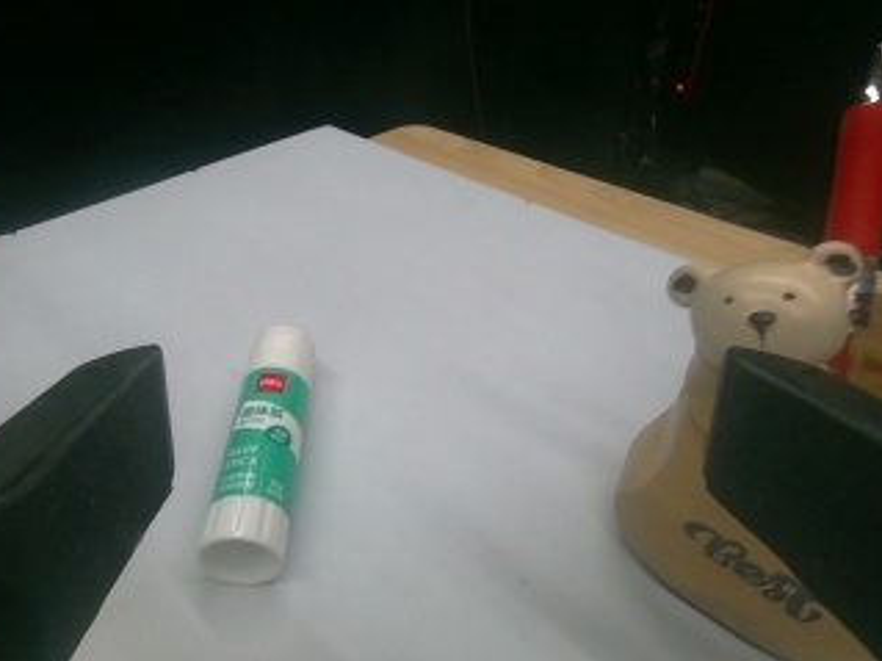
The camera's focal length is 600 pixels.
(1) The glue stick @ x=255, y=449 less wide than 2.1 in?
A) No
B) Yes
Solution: B)
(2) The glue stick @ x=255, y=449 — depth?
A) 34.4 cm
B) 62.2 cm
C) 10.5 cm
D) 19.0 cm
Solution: D)
